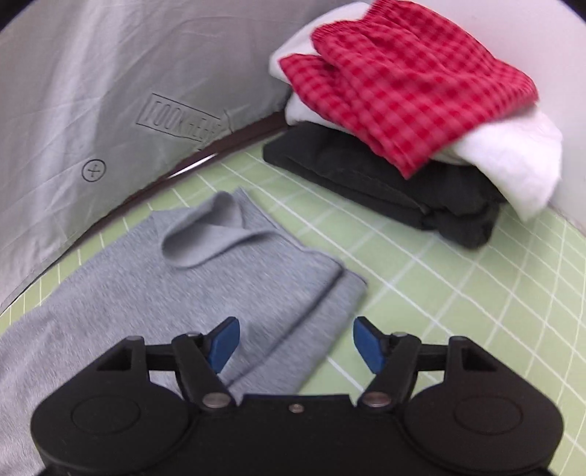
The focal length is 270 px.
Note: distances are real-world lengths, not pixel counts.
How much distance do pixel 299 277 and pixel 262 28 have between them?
0.297 m

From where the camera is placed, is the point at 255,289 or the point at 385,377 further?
the point at 255,289

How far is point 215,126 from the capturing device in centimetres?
30.2

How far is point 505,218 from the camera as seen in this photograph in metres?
0.224

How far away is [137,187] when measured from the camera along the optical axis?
270mm

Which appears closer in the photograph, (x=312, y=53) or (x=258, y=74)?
(x=312, y=53)

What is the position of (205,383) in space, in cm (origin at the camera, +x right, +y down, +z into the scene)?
(-2.4, 3.3, 6.1)

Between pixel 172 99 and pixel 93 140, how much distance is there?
9.4cm

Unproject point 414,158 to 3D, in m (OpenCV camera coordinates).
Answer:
(0.078, -0.065, 0.166)

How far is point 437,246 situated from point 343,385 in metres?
0.142

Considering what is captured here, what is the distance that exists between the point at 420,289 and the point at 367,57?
18.6 cm

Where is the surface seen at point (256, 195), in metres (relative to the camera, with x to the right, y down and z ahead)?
(-0.045, -0.063, 0.290)

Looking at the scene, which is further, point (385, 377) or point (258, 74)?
point (258, 74)

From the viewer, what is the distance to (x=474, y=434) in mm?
38

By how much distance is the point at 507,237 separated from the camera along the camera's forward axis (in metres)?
0.209

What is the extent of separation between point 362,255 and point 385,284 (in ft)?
0.106

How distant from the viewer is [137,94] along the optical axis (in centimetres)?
20.2

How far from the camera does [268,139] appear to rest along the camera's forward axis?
36.8 centimetres

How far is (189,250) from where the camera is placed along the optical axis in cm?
22.9

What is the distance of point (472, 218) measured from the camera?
0.195m

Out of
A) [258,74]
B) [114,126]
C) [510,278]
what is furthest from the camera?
[258,74]

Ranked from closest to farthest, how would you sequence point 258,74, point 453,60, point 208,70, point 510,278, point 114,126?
point 453,60 → point 510,278 → point 114,126 → point 208,70 → point 258,74

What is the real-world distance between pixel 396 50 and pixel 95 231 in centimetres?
38.4
